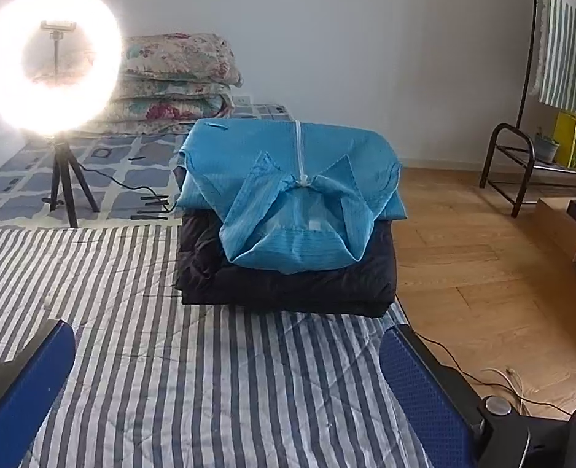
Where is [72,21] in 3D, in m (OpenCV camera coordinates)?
(-0.417, -0.428, 0.587)

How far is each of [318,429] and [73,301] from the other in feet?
1.36

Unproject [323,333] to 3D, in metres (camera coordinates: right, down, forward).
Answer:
(0.055, 0.145, 0.550)

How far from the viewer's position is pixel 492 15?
1616 mm

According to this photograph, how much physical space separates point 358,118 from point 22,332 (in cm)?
174.7

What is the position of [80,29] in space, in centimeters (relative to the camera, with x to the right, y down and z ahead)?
(-40.5, -41.3, 60.5)

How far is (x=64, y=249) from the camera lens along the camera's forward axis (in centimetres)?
63.3

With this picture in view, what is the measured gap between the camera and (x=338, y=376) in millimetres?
486

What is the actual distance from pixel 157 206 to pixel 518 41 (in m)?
2.13

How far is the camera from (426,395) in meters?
0.09

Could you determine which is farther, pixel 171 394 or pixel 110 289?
pixel 110 289

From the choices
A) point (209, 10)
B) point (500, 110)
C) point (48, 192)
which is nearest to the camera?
point (48, 192)

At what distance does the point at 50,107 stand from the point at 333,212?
2.020 ft

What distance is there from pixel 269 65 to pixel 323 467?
163.8 cm

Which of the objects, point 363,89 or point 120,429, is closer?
point 120,429

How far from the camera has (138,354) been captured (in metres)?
0.47

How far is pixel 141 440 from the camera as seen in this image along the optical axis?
1.207ft

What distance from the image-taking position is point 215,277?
1.682 ft

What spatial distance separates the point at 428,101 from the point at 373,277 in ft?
5.40

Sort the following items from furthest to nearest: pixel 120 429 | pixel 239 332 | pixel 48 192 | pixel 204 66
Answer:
pixel 204 66 > pixel 48 192 > pixel 239 332 > pixel 120 429

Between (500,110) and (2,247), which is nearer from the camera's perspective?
(2,247)

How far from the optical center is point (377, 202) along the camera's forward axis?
1.947ft

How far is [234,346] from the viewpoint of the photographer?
51.2cm
